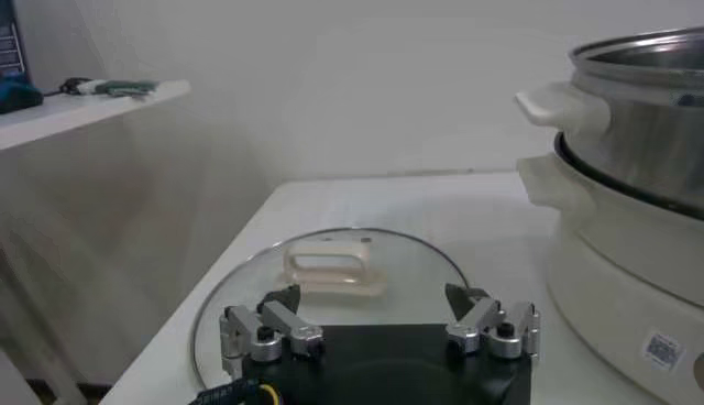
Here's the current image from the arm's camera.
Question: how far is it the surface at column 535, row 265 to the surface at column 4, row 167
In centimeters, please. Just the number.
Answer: 111.3

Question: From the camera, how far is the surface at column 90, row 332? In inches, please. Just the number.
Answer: 41.8

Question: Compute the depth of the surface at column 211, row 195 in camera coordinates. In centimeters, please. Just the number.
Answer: 77.6

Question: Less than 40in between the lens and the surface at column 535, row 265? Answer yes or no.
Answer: yes

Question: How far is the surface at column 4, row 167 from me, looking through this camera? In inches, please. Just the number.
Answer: 33.0

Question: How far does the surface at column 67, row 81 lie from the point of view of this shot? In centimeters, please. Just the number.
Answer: 54.4

